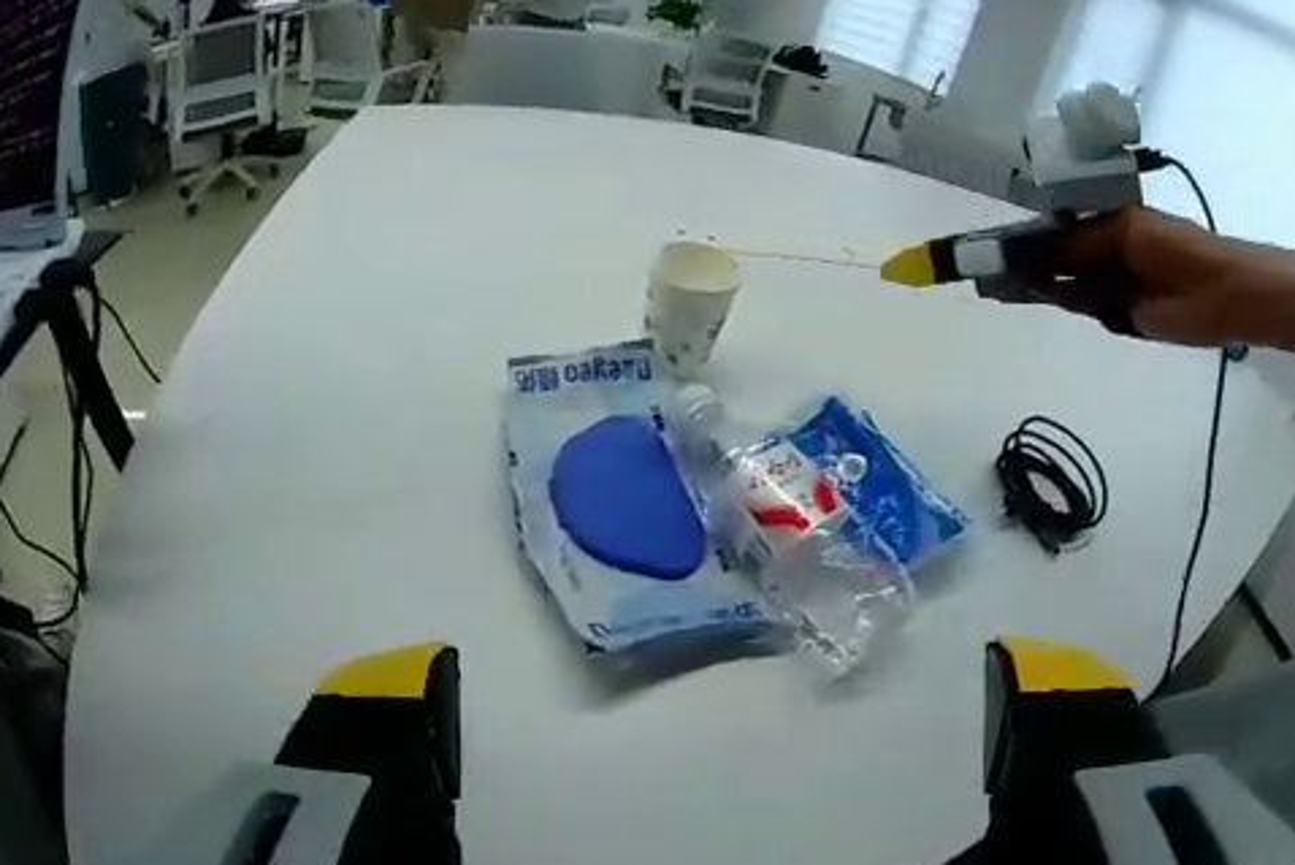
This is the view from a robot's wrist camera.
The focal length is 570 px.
Query: Can I get the width of the white paper cup (metres)?
Result: 0.055 m
Query: From the image, estimate how long the white paper cup really is. Use metres.
Result: 0.089 m
Query: Camera distance of the white paper cup (metres)?
Result: 0.369 m
Query: Camera-to-blue packet located at (x=898, y=503) range (metres)?
Result: 0.340 m
